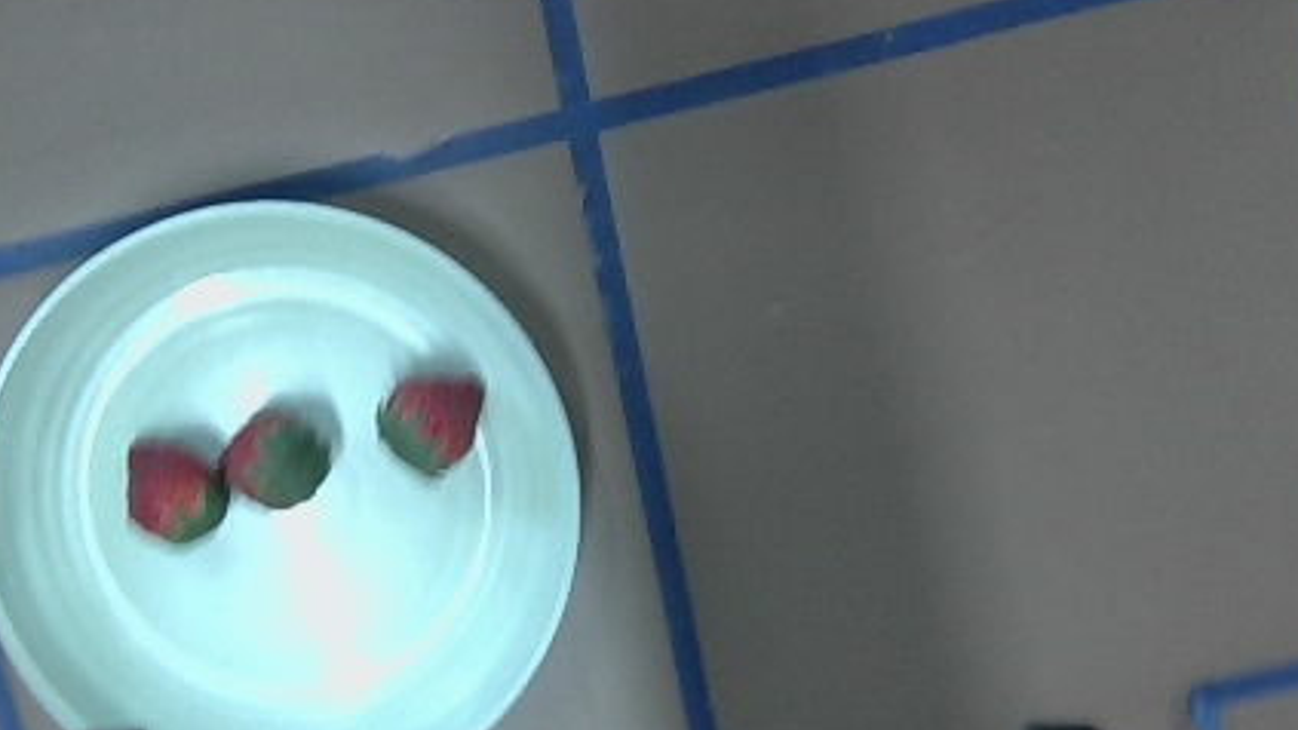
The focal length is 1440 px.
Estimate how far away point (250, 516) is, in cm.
48.4
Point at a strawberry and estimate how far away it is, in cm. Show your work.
Location: (431, 412)
Edge pixels: (378, 424), (477, 424)
Apparent size = 477 − 378 = 99 px
Physical size ≈ 3.1 cm
Depth = focal length × physical size / apparent size = 1440 × 3.1 / 99 = 45.1 cm
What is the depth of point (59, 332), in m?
0.46
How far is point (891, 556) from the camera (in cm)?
48.8
